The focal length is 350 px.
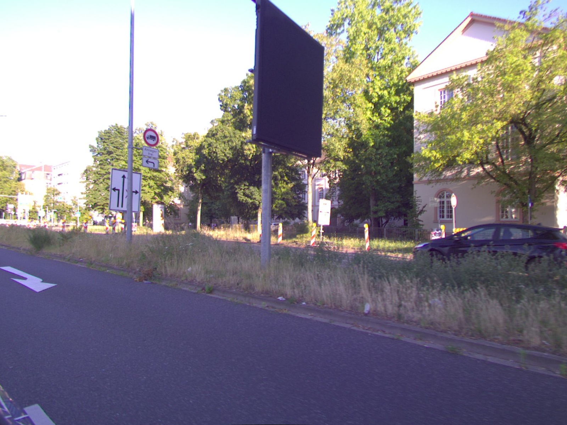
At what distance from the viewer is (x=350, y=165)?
3251cm

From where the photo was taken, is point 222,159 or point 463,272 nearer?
point 463,272

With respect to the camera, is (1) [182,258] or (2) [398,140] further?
(2) [398,140]

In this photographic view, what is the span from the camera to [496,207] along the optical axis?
78.0ft

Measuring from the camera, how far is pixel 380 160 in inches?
1127

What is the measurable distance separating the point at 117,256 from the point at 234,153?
56.4ft

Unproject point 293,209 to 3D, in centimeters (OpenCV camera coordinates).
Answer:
(109, -28, 3857)

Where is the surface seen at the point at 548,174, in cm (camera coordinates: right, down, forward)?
(1471, -208, 2013)

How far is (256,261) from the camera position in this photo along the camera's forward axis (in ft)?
30.3

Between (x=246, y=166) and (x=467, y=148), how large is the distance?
18.6 metres

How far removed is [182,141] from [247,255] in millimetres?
28489

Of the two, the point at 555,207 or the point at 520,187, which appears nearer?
the point at 520,187

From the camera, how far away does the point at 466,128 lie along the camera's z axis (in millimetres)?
18511

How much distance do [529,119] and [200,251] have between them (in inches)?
782

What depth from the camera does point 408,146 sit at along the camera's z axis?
34596 mm

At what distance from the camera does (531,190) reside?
2014 cm

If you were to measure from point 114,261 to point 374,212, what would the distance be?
23.0 metres

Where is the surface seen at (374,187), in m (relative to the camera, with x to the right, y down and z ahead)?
(7.72, -2.09, 30.37)

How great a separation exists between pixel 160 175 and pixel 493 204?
38.3 metres

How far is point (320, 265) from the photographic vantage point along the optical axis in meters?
8.28

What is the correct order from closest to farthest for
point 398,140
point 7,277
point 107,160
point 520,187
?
1. point 7,277
2. point 520,187
3. point 398,140
4. point 107,160

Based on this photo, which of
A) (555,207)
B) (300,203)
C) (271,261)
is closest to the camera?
(271,261)

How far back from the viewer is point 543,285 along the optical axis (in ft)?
18.6
